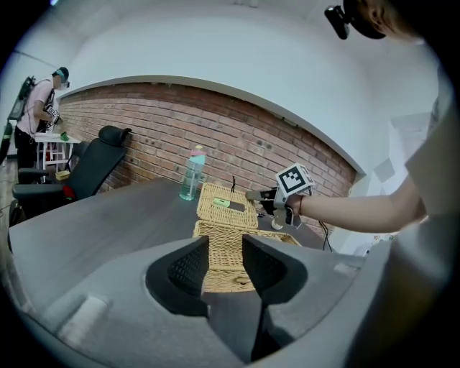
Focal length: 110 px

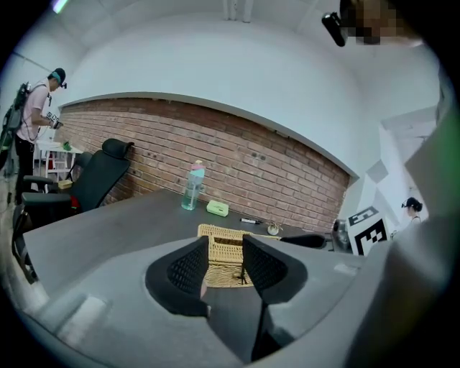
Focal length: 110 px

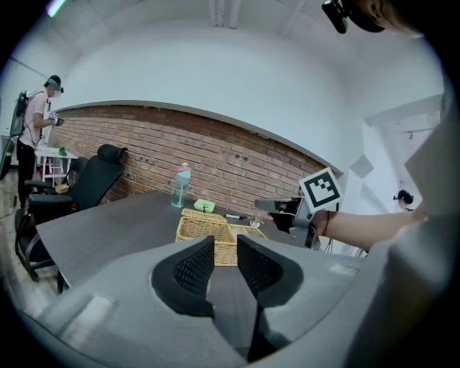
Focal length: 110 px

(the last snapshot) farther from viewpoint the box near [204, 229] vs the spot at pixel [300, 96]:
spot at pixel [300, 96]
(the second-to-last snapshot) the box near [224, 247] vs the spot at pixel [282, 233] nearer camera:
box near [224, 247]
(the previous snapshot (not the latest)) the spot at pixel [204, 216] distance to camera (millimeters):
560
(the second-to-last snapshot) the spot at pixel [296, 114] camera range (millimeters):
626
